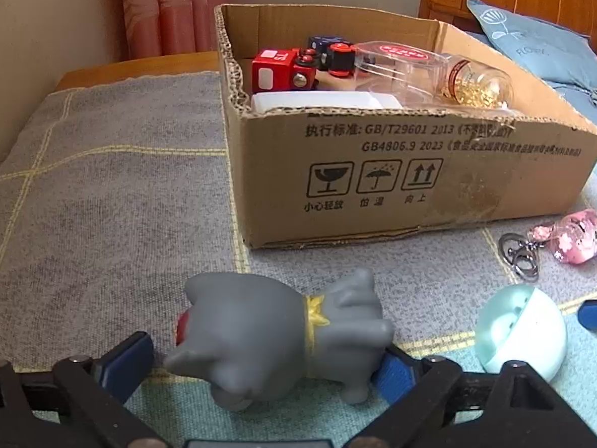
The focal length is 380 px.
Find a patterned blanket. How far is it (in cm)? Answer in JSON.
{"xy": [109, 202], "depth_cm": 21.2}
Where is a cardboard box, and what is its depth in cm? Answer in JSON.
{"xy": [325, 175], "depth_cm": 16.0}
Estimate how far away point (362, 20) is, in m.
0.326
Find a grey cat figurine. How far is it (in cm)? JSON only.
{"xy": [249, 334], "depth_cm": 11.6}
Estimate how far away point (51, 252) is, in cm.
18.7
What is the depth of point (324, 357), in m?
0.123
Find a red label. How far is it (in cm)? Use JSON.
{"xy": [392, 50], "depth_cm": 26.6}
